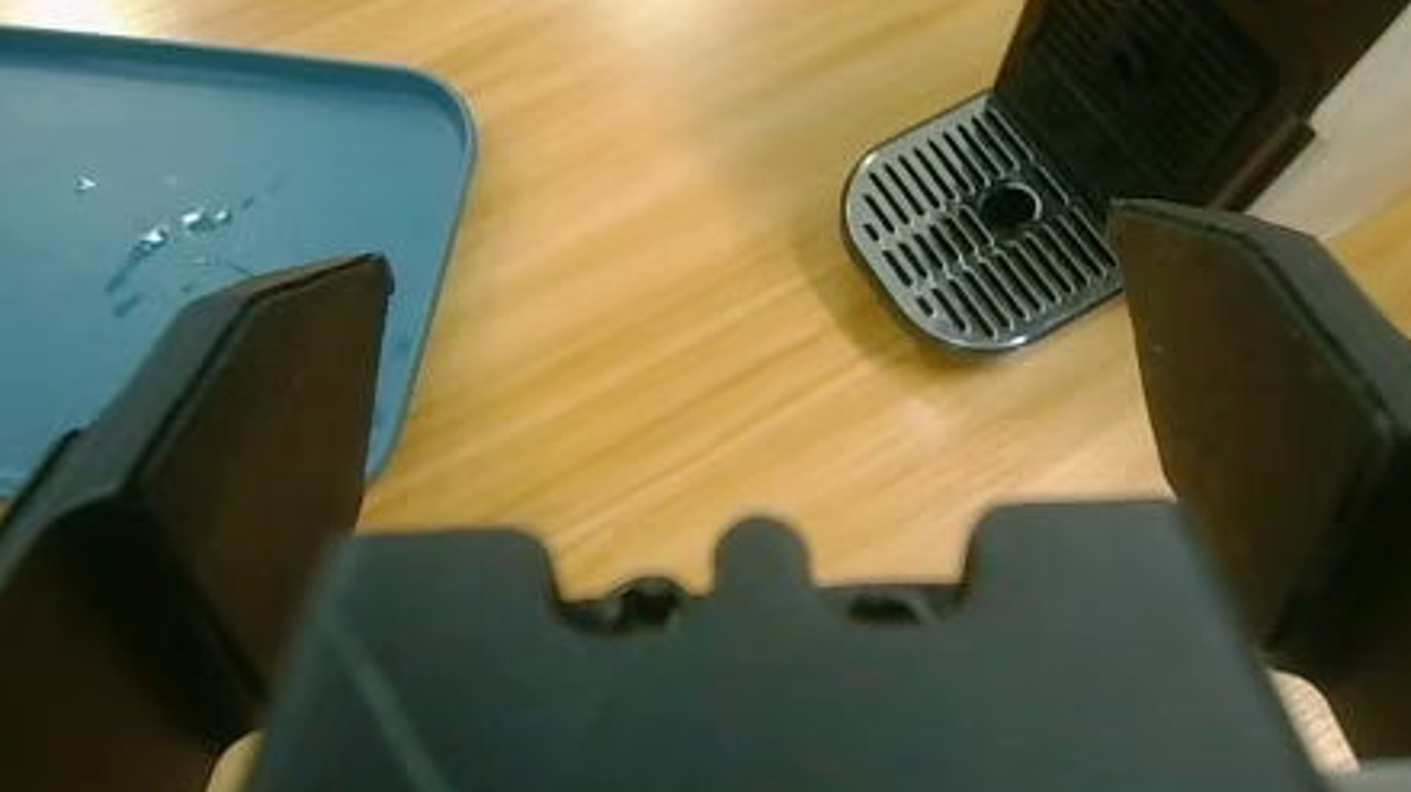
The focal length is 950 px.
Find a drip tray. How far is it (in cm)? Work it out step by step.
Position in the image: (966, 232)
Opposite edges: (916, 129), (1036, 337)
Span in the image = √((1036 − 916)² + (337 − 129)²) = 240 px
Real span ≈ 8.1 cm
Distance from the camera = focal length × real span ÷ span in the image = 950 × 8.1 ÷ 240 = 32.1 cm
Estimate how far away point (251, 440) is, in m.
0.089
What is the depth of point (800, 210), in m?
0.338
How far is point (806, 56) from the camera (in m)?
0.365
